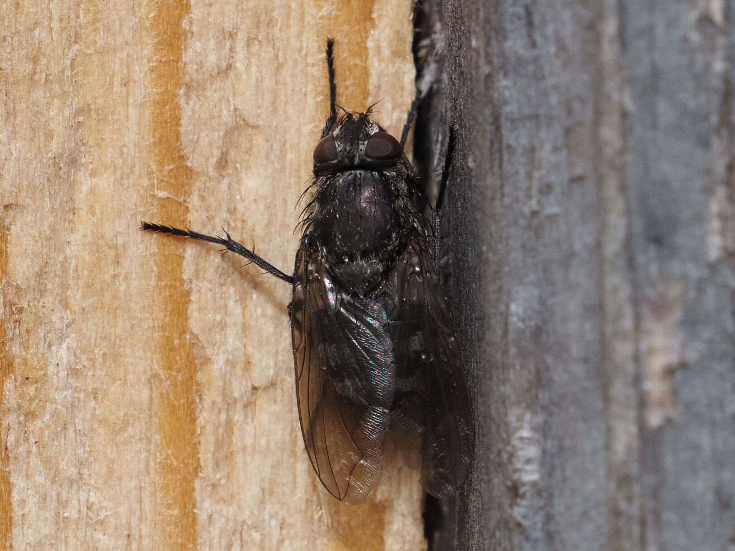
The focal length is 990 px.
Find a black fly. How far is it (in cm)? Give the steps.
Pixel: (373, 315)
Edge pixels: (332, 43), (427, 491)
Apparent size = √((427 - 332)² + (491 - 43)²) = 458 px
Real size ≈ 1.1 cm
Depth = focal length · real size / apparent size = 990 · 1.1 / 458 = 2.4 cm
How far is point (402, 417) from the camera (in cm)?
2.3
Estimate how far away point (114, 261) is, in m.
0.024
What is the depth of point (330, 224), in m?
0.024
